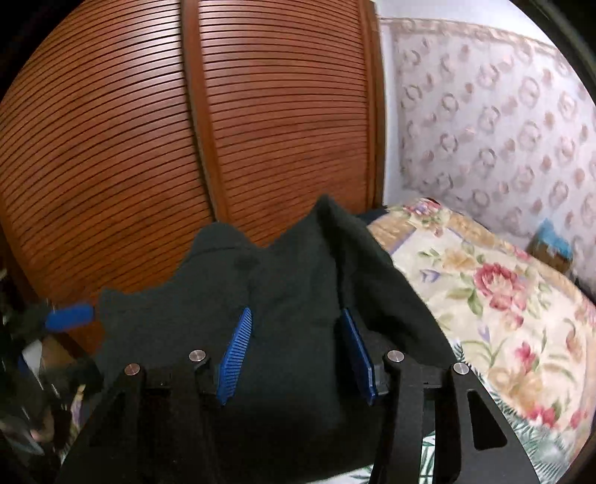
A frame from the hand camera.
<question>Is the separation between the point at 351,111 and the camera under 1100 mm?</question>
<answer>yep</answer>
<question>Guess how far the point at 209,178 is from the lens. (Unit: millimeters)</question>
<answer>665 mm</answer>
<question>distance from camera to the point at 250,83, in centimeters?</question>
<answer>57.4 cm</answer>
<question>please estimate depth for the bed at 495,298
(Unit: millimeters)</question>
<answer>515 mm</answer>
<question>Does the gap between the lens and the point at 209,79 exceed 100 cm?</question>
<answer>nope</answer>
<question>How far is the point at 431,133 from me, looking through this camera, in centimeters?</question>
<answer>139.4 cm</answer>
